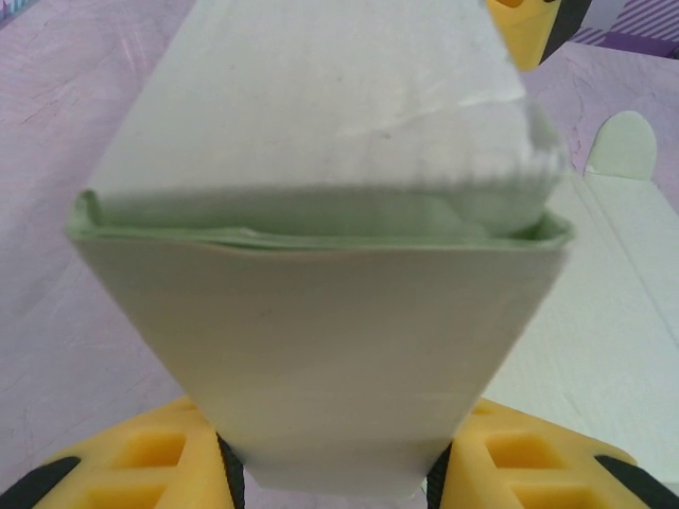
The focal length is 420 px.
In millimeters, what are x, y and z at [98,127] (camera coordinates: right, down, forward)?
(-182, -99, 319)

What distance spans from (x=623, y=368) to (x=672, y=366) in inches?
1.33

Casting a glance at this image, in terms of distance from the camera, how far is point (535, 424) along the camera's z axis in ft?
0.23

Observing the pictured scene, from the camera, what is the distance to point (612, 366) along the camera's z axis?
235 mm

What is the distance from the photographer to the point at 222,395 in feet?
0.20

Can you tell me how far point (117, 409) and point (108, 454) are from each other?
168mm

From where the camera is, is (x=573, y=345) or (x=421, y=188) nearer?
(x=421, y=188)

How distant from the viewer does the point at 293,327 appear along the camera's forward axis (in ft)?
0.16

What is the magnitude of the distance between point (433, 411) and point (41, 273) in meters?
0.26

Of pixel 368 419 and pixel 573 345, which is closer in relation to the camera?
pixel 368 419

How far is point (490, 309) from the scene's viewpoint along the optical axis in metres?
0.04

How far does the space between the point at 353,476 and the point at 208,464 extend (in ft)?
0.11

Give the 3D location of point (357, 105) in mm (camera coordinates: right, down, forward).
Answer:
(3, -16, 44)

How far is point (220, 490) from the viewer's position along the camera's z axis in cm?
6.8

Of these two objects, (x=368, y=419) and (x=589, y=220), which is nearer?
(x=368, y=419)

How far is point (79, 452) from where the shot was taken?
0.206ft

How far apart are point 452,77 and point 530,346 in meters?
0.23

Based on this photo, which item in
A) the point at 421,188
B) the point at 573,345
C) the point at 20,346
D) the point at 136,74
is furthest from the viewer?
the point at 136,74

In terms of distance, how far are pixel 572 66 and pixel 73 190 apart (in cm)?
47.6

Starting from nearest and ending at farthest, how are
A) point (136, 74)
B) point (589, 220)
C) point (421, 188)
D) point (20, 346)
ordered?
point (421, 188) < point (20, 346) < point (589, 220) < point (136, 74)

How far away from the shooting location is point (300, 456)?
77 mm

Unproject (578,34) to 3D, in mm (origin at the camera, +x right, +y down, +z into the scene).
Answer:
(307, -277, 515)

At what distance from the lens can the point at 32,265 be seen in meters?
0.25
